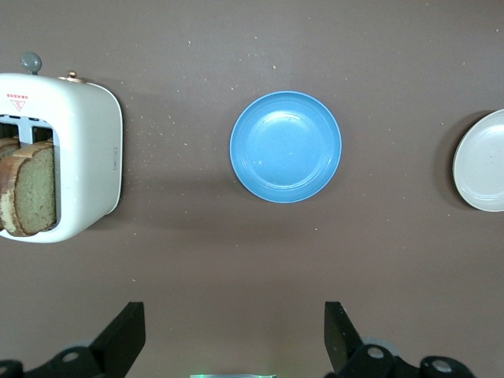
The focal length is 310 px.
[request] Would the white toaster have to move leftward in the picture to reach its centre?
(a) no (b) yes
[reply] a
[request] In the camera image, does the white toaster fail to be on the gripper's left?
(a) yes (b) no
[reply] b
